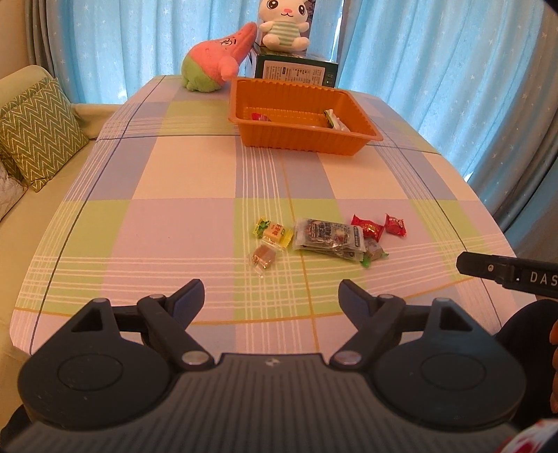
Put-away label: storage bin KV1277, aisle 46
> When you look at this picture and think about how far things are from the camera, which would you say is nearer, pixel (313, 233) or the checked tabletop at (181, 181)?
pixel (313, 233)
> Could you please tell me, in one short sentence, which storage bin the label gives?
The label gives storage bin KV1277.
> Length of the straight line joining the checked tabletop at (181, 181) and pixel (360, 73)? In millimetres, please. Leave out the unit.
832
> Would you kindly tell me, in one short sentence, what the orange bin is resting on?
The orange bin is resting on the table with the checked cover.
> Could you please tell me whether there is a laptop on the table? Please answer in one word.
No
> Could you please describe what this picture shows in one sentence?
A black two-fingered gripper is above a table with a checked cover, where several small wrapped items lie in front of an orange bin, with plush toys and blue curtains behind.
